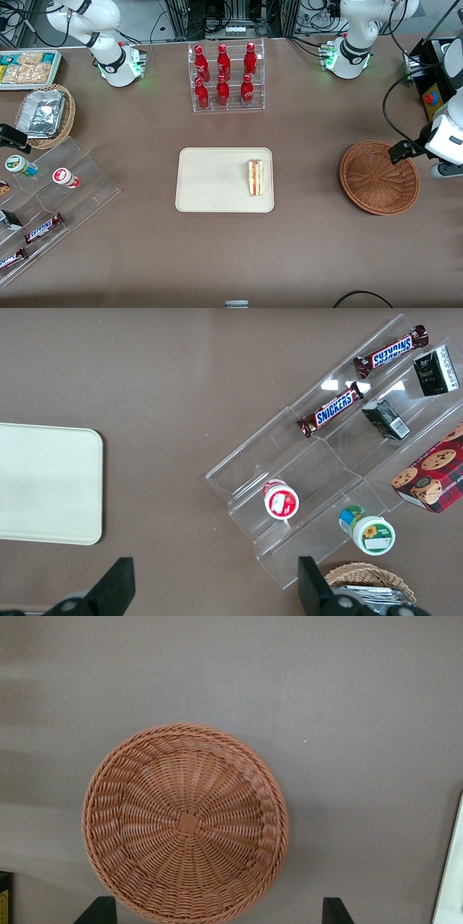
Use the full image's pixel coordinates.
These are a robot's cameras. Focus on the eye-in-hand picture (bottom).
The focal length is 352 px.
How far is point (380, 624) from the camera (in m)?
0.493
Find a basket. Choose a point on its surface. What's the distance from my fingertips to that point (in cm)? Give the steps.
Where the fingertips would meet: pixel (222, 902), depth ≈ 16.3 cm
Basket: pixel (184, 825), depth ≈ 52.9 cm
Ahead = object depth − fingertip depth = 52.9 − 16.3 = 36.6 cm
Right of the fingertips ≈ -8.4 cm
Down from the fingertips ≈ 0.0 cm
Distance = √(ahead² + right² + down²) = √(36.6² + (-8.4)² + 0.0²) = 37.6 cm
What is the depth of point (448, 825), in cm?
52.8
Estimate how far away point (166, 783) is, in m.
0.524
